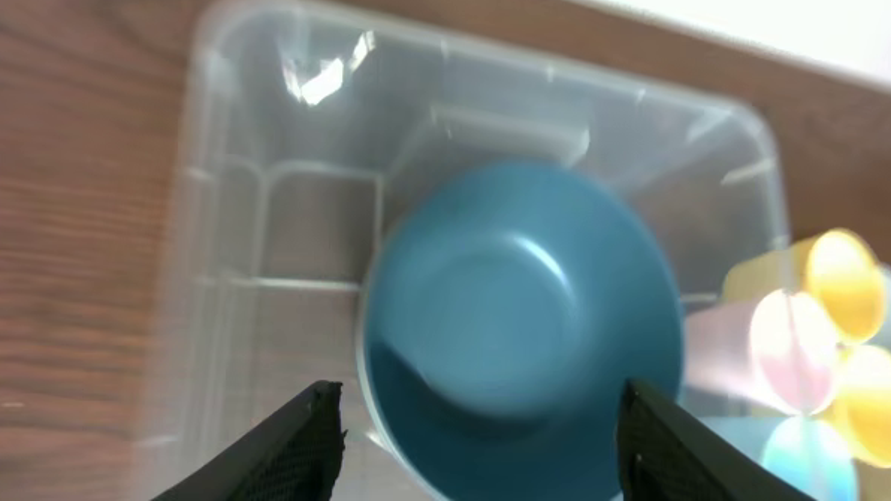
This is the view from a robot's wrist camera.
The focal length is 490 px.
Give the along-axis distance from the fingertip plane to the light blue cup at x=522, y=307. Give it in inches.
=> approximately 7.2 in
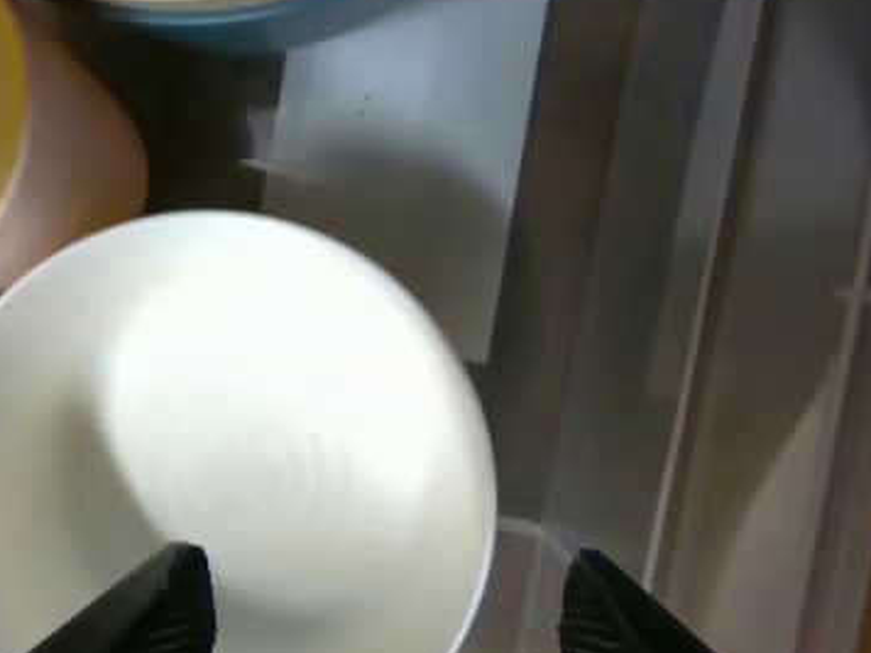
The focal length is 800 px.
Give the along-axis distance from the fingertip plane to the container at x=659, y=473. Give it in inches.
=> approximately 4.4 in
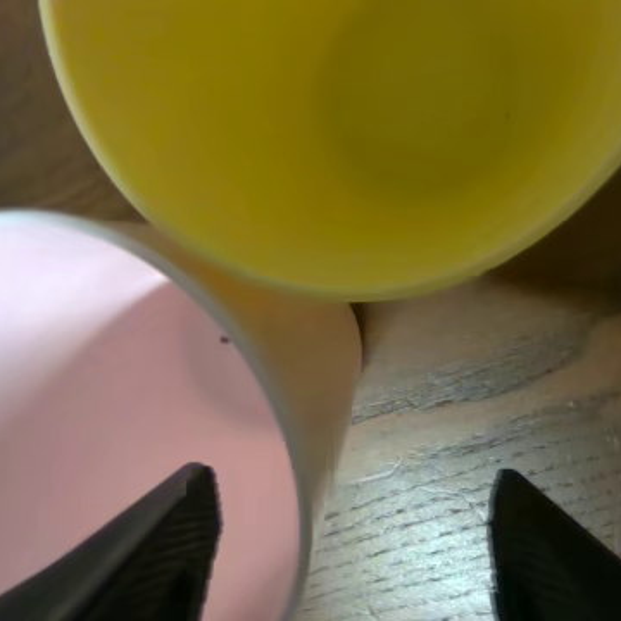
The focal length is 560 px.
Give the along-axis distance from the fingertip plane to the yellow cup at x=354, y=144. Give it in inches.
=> approximately 2.9 in
